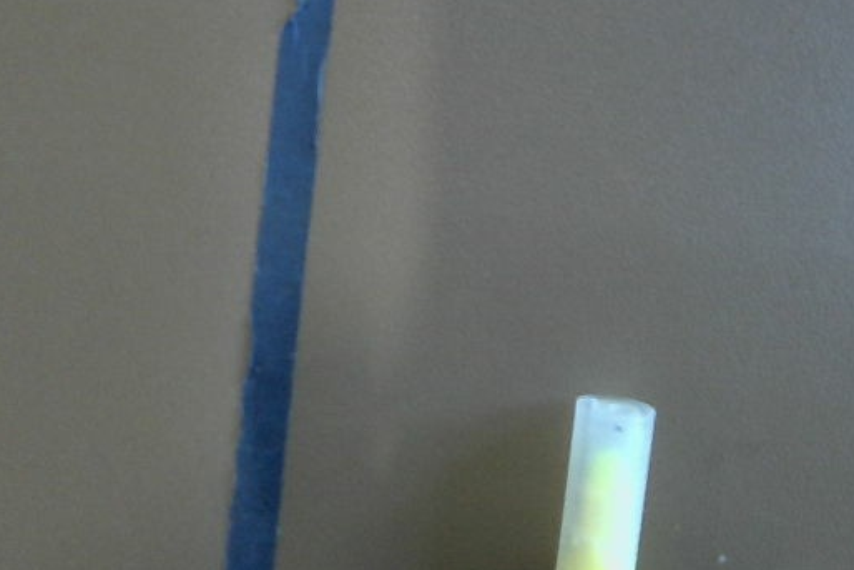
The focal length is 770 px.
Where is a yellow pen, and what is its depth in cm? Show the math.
Location: (613, 426)
Edge pixels: (564, 510), (640, 520)
Apparent span = √((640 − 564)² + (520 − 510)²) = 77 px
Actual span ≈ 1.5 cm
Depth = focal length × actual span / apparent span = 770 × 1.5 / 77 = 15.0 cm
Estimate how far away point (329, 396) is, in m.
0.157
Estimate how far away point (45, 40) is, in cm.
15.3
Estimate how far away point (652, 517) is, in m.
0.160
